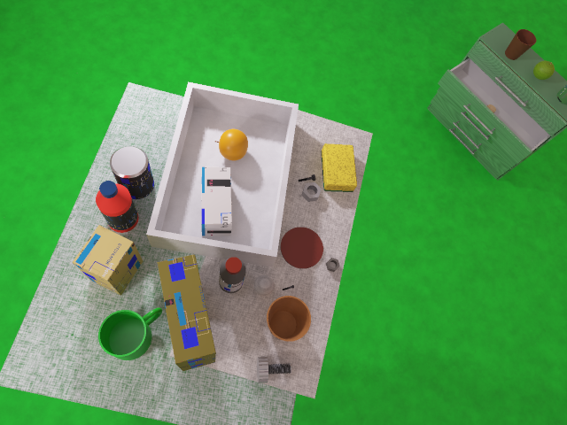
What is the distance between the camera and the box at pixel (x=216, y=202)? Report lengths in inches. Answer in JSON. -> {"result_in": 35.8}
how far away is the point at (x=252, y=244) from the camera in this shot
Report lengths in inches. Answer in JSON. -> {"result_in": 37.9}
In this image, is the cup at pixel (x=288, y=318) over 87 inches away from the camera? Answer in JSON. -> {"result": false}
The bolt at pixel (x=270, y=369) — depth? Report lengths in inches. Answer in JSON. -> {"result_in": 33.2}
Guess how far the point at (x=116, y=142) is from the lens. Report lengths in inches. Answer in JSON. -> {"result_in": 39.9}
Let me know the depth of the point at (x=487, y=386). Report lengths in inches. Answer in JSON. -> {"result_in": 69.9}
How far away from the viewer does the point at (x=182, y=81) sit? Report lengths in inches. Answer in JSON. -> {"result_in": 83.8}
